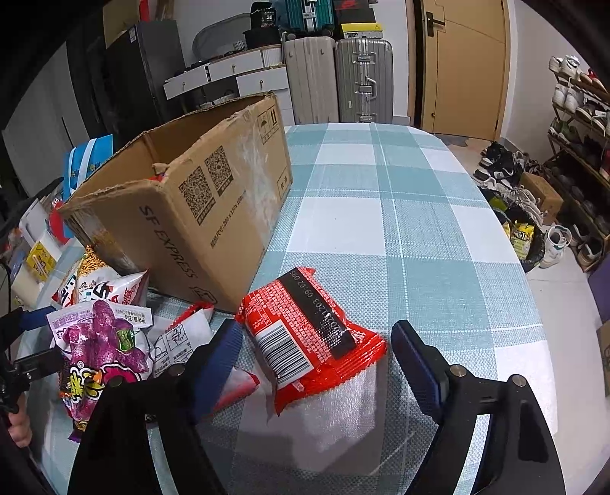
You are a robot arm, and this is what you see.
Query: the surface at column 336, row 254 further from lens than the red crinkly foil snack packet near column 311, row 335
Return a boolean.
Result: true
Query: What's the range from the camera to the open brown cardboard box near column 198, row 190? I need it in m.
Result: approx. 0.106 m
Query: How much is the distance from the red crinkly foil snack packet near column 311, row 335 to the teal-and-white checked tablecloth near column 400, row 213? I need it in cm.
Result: approx. 16.0 cm
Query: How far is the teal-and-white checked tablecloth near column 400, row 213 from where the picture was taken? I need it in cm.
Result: approx. 22.1 cm
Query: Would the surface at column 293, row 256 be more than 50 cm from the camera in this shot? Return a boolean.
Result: false
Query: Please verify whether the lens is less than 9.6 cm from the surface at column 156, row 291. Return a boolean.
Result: false
